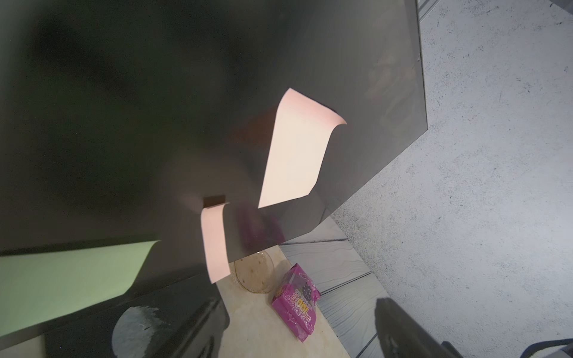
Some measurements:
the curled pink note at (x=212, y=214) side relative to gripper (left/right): Left.
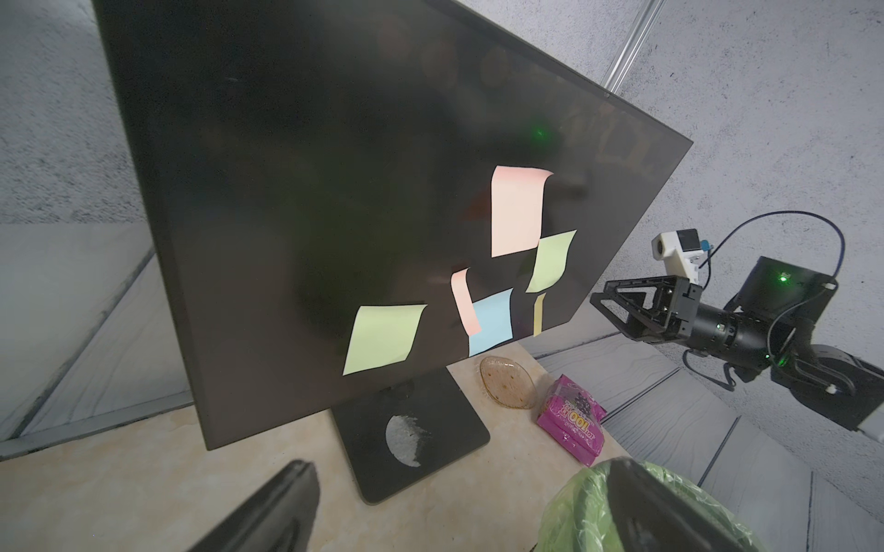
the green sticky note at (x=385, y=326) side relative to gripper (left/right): Left.
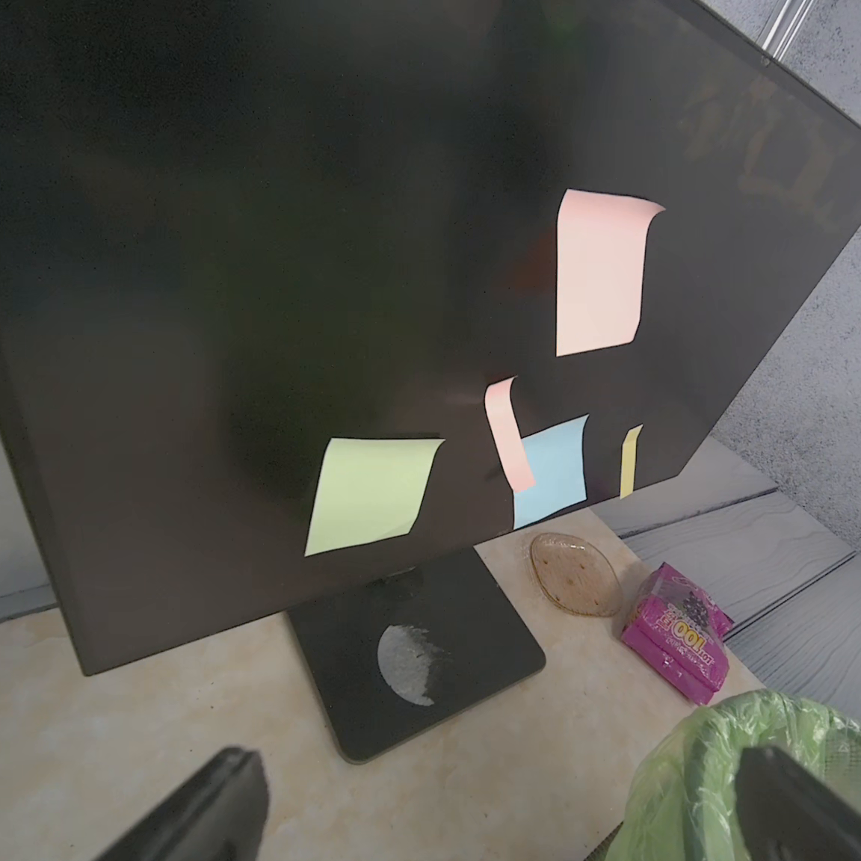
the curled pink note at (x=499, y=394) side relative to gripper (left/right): Right.
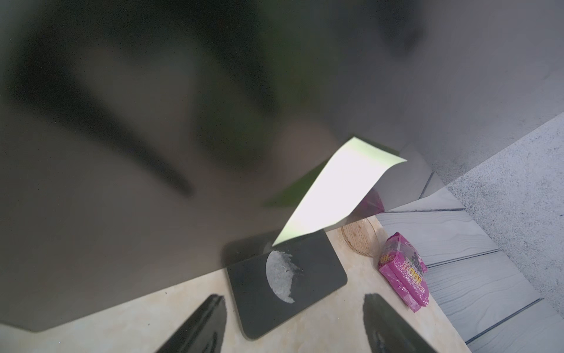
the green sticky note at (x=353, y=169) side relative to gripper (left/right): Right.
